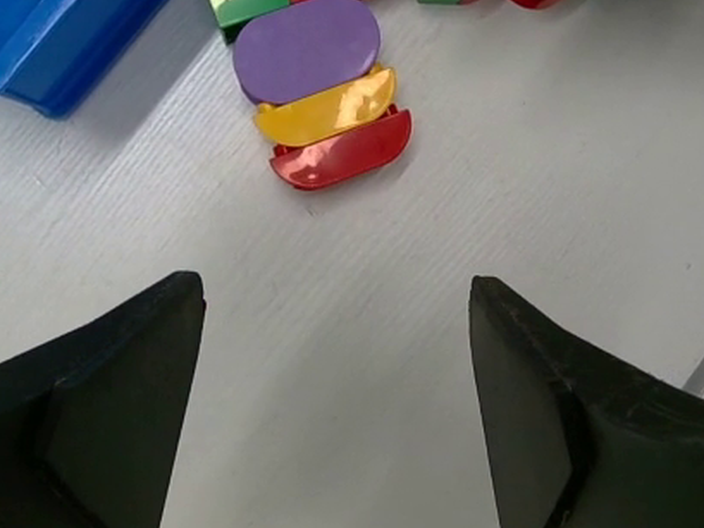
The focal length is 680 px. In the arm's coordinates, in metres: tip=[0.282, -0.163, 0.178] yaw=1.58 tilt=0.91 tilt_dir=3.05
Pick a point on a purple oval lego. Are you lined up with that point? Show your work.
Purple oval lego: at (310, 45)
Going straight down, the gripper lands at: (302, 257)
Offset right in the picture: about 0.003 m
Offset up in the picture: about 0.091 m
Picture right, in the arm's axes = (cos(yaw), sin(yaw)) = (cos(1.58), sin(1.58)) = (-0.009, 1.000)
Picture up, in the arm's axes = (-sin(yaw), cos(yaw)) = (-1.000, -0.009)
Move = offset right * picture right + offset up * picture up = 0.003 * (-0.009, 1.000) + 0.091 * (-1.000, -0.009) = (-0.091, 0.002) m
Goal = tip + move = (0.282, -0.163) + (-0.091, 0.002) = (0.191, -0.161) m
Length of the move = sqrt((-0.091)^2 + 0.002^2) = 0.091 m
Lined up (within 0.02 m)? 0.091 >= 0.02, so no
